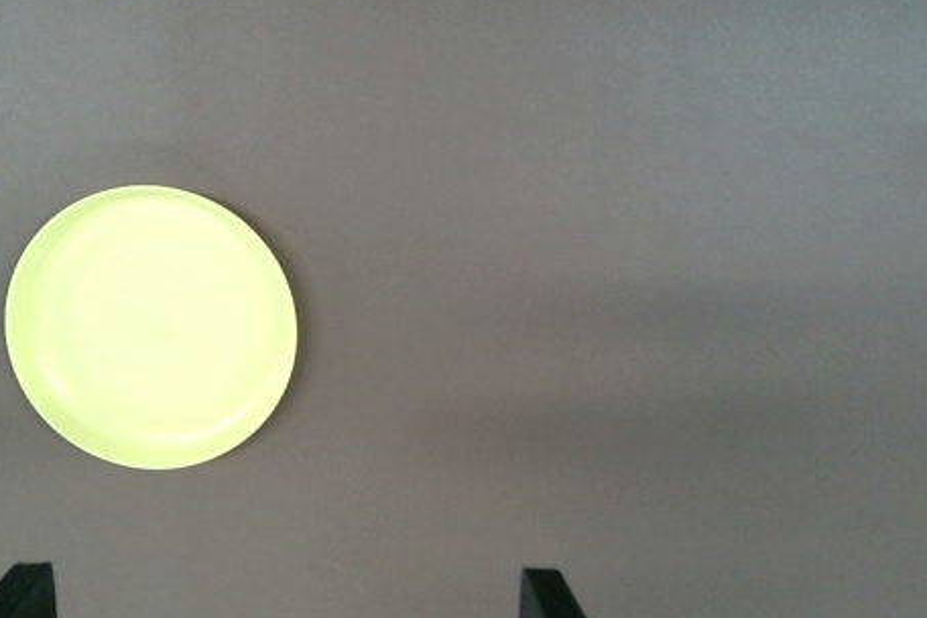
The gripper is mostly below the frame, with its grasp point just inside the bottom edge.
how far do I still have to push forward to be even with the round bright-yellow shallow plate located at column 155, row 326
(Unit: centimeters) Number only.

35.4

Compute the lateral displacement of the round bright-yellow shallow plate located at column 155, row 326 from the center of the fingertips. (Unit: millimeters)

112 left

